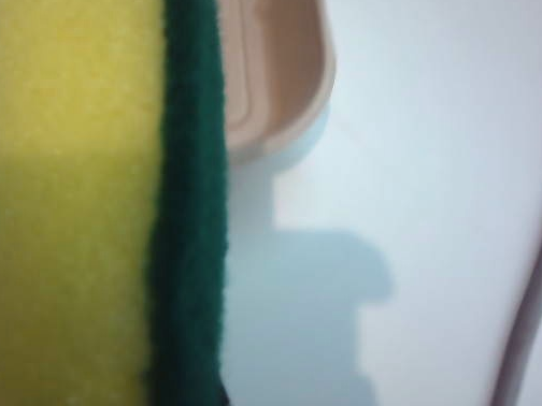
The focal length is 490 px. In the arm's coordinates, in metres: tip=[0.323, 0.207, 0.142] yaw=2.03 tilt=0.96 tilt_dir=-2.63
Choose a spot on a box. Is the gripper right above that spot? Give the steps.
Box: at (282, 42)
Spot straight below the gripper: (217, 347)
Gap right in the picture ≈ 0.029 m
Gap up in the picture ≈ 0.135 m
Picture right, in the arm's axes = (cos(yaw), sin(yaw)) = (cos(2.03), sin(2.03)) = (-0.443, 0.896)
Picture up, in the arm's axes = (-sin(yaw), cos(yaw)) = (-0.896, -0.443)
Move = gap right * picture right + gap up * picture up = 0.029 * (-0.443, 0.896) + 0.135 * (-0.896, -0.443) = (-0.134, -0.034) m
Target = tip + move = (0.323, 0.207) + (-0.134, -0.034) = (0.189, 0.173) m
Distance to move = sqrt((-0.134)^2 + (-0.034)^2) = 0.138 m
Lined up (within 0.02 m)? 0.138 >= 0.02, so no
